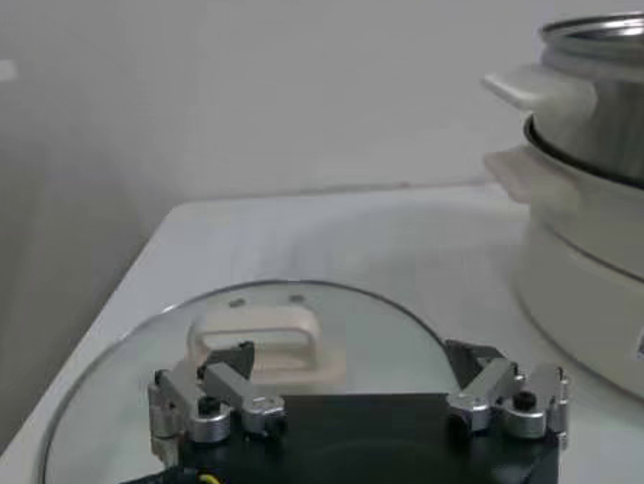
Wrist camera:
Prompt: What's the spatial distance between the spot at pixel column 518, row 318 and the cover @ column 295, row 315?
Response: 20.3cm

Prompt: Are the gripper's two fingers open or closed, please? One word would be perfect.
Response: Open

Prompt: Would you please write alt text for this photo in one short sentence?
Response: A robot gripper reaches toward a round glass lid on a white table, with a stacked cooking pot to the right.

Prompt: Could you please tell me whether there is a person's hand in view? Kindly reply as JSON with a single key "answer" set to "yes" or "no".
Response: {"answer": "no"}

